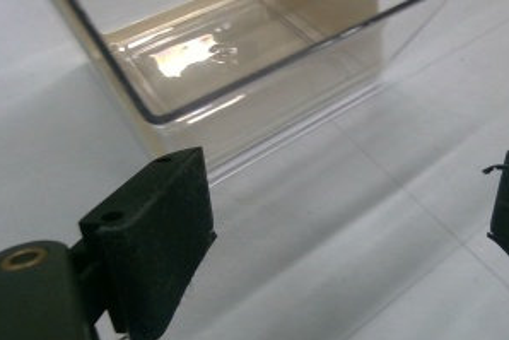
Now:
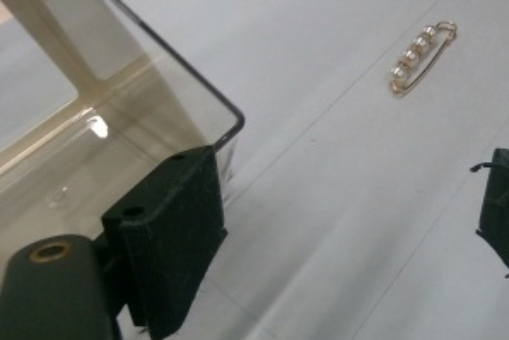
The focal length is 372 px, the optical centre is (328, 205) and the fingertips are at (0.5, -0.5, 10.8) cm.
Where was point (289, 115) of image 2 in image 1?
[441, 34]
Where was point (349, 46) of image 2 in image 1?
out of view
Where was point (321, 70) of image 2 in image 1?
[475, 5]
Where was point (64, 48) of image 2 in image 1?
out of view
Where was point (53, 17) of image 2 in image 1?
out of view
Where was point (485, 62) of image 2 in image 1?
out of view
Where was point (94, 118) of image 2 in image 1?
out of view
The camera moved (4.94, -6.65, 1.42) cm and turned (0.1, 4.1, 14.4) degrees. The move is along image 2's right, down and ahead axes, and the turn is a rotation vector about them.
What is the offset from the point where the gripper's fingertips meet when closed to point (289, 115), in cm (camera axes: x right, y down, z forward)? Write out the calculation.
Match in image 1: (441, 34)
Lens distortion: small
Without the rotation = (441, 34) rotated by (-0.1, -4.1, -14.4) degrees = (368, 18)
Disparity in y = 18 − 115 = -97 px
Pixels from centre = 18 − 205 = -187 px
Depth = (focal length × move down − pixels from centre × move ahead) / disparity = (372 × (-6.65) − (-187) × 1.42) / (-97) = (-2473.8 − (-265.54)) / (-97) = -2208.26 / (-97) = 22.8 cm
Right of the camera = (x − centre x) × depth / focal length = (289 − 328) × 22.8 / 372 = -2.4 cm
Down from the camera = (y − centre y) × depth / focal length = (115 − 205) × 22.8 / 372 = -5.5 cm
Offset = (right, down, depth) − fingertips = (-2.4, -5.5, 22.8) − (0.5, -0.5, 10.8) = (-2.9, -5.0, 12.0) cm
Would the fingertips close on that exact spot? no
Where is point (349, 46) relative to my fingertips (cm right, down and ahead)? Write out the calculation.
Match in image 1: out of view, so can't triangulate
Estimated depth ≈ 25.3 cm
Right of the camera = (x − centre x) × depth / focal length = (349 − 328) × 25.3 / 372 = 1.4 cm
Down from the camera = (y − centre y) × depth / focal length = (46 − 205) × 25.3 / 372 = -10.8 cm
Offset = (right, down, depth) − fingertips = (1.4, -10.8, 25.3) − (0.5, -0.5, 10.8) = (0.9, -10.3, 14.5) cm
Would the fingertips close on that exact spot? no
